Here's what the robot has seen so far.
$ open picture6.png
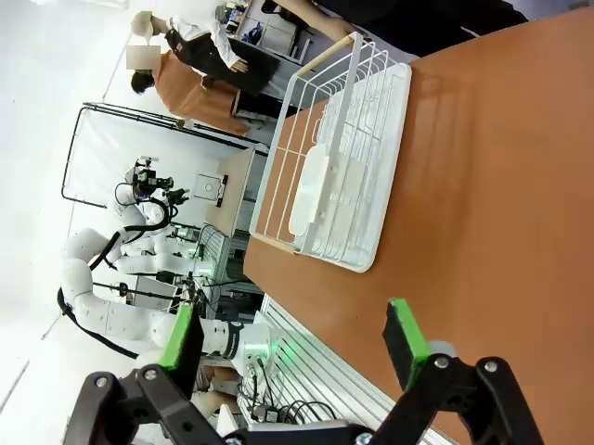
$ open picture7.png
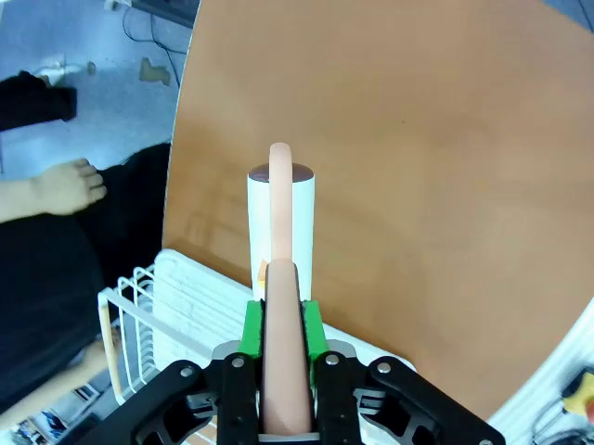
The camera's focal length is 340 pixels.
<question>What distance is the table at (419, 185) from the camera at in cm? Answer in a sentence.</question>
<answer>The depth of the table at (419, 185) is 34.4 cm.</answer>
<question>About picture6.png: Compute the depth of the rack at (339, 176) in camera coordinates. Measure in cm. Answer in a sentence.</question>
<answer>The depth of the rack at (339, 176) is 55.4 cm.</answer>
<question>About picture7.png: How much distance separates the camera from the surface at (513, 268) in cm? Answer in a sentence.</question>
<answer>The camera depth at the surface at (513, 268) is 33.9 cm.</answer>
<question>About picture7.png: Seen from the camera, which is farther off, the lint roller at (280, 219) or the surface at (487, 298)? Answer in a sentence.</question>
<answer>Between the lint roller at (280, 219) and the surface at (487, 298), the object deeper in the scene is the surface at (487, 298).</answer>
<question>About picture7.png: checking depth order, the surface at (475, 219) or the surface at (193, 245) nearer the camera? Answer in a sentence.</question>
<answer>Of the surface at (475, 219) and the surface at (193, 245), the one in front from the camera's view is the surface at (475, 219).</answer>
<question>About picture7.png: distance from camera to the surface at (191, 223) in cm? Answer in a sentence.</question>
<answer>From where the picture was taken, the surface at (191, 223) is about 46.9 cm away.</answer>
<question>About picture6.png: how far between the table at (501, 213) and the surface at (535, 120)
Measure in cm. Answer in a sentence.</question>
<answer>The table at (501, 213) and the surface at (535, 120) sit about 13.6 cm from each other.</answer>
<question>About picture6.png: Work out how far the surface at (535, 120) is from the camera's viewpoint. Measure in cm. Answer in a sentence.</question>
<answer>Measured from the camera, the surface at (535, 120) is 34.5 cm away.</answer>
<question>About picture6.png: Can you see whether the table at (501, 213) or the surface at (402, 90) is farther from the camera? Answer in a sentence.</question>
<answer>Looking at the table at (501, 213) and the surface at (402, 90), the one further back is the surface at (402, 90).</answer>
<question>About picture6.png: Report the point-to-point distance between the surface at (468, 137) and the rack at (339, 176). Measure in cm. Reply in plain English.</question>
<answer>Straight-line distance, the surface at (468, 137) to the rack at (339, 176): 22.1 cm.</answer>
